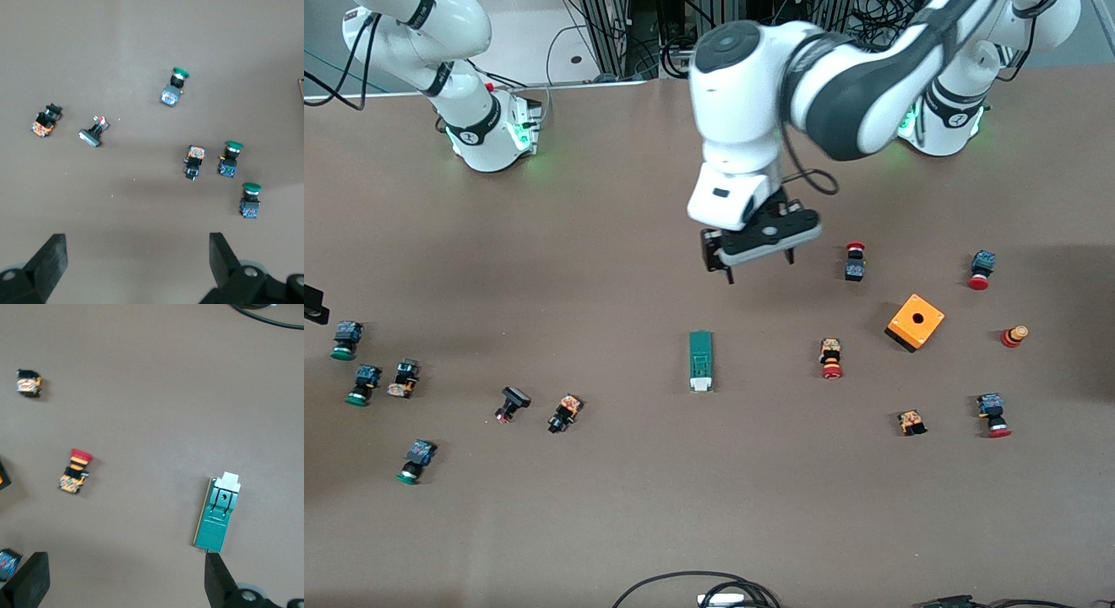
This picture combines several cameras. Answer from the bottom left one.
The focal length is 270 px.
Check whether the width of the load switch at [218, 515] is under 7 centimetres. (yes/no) Yes.
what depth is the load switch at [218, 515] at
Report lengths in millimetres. 440 millimetres.
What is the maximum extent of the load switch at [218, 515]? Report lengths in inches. 5.4 inches.
